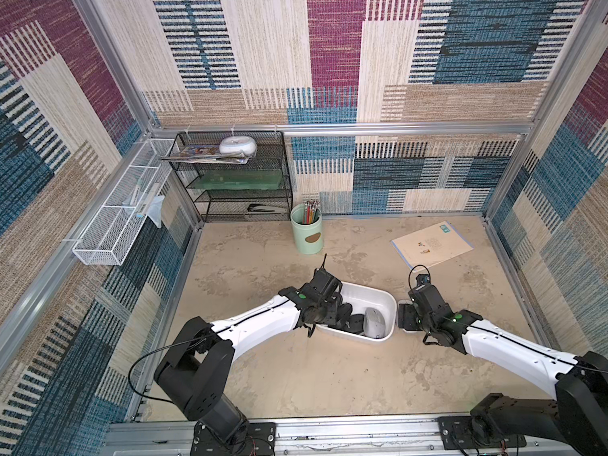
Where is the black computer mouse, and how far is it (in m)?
(354, 324), 0.913 m
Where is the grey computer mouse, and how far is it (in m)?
(374, 324), 0.889 m
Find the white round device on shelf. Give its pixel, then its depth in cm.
(233, 145), 90.9 cm
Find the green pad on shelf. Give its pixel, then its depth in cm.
(209, 179), 100.7 cm
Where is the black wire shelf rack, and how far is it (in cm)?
(236, 176), 109.6 cm
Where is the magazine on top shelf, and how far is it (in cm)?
(193, 153), 92.9 cm
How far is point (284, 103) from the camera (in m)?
0.908
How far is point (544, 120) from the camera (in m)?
0.927
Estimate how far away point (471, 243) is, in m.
1.140
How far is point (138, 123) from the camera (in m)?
0.910
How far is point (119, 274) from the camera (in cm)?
81.8
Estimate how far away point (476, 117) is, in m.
0.957
